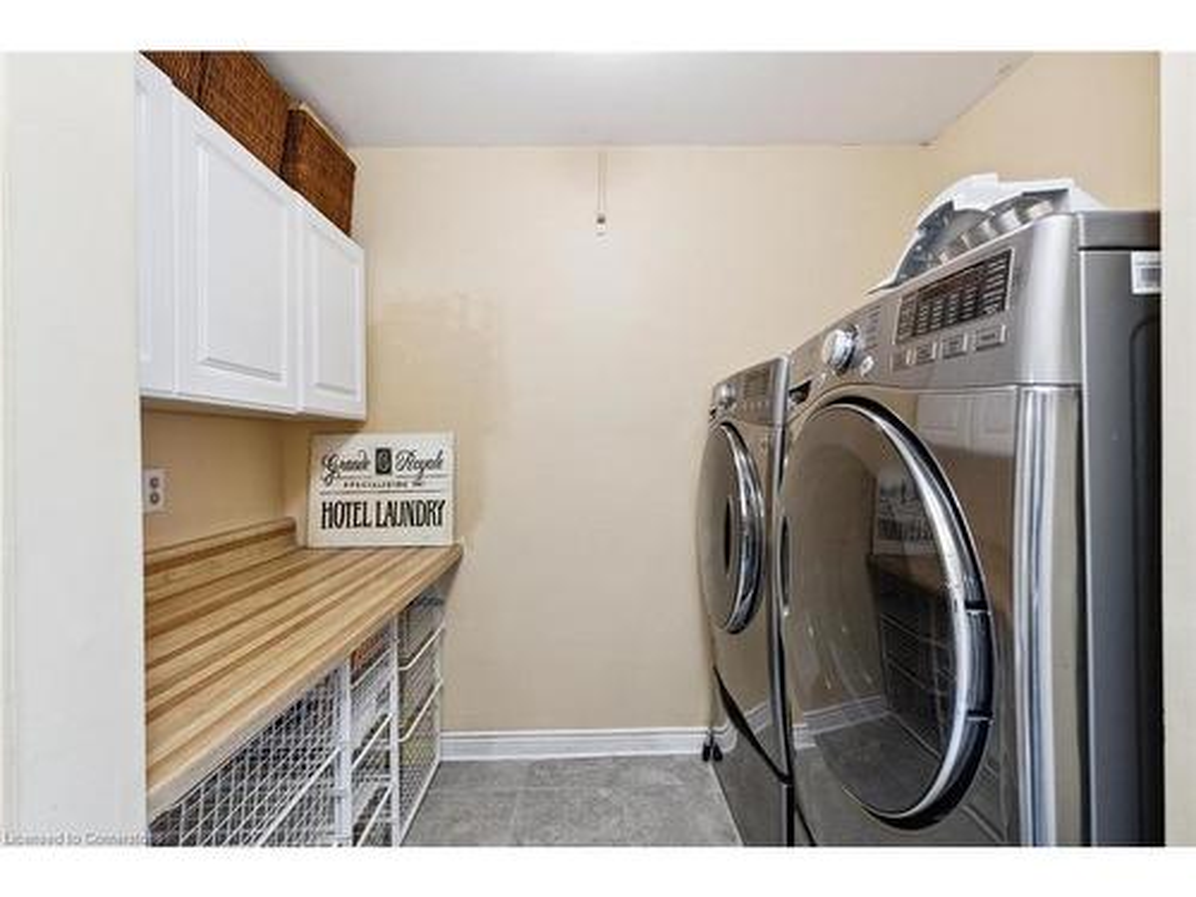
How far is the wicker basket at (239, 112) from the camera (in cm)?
154.9
